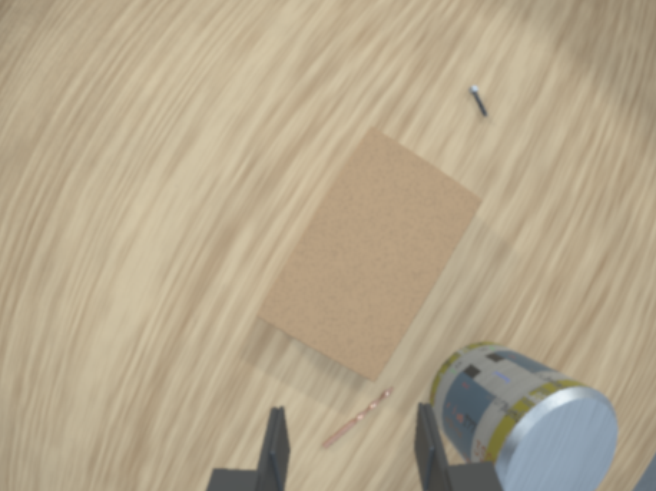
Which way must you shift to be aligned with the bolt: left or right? right
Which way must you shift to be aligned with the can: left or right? right
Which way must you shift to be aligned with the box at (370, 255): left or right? right
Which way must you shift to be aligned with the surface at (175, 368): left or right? left
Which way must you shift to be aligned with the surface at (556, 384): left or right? right
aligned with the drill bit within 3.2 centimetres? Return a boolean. false
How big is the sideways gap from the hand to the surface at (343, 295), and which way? left: 0.3 centimetres
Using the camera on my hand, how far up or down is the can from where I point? down: 1.3 centimetres
